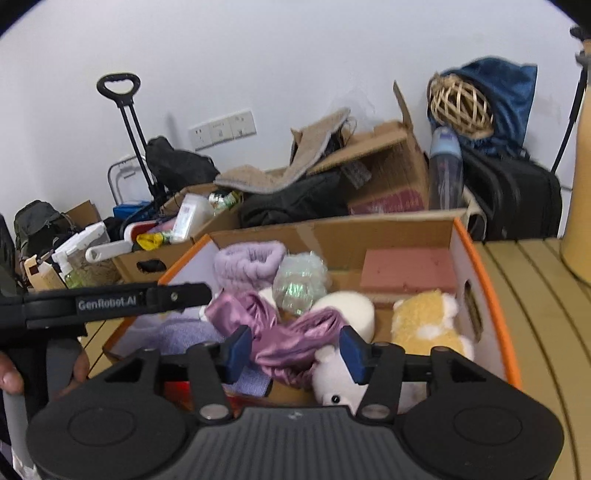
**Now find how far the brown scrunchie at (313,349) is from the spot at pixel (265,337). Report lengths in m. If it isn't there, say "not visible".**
not visible

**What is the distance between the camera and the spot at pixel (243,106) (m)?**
Close to 0.788 m.

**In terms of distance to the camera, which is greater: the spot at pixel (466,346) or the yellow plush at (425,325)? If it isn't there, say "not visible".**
The yellow plush at (425,325).

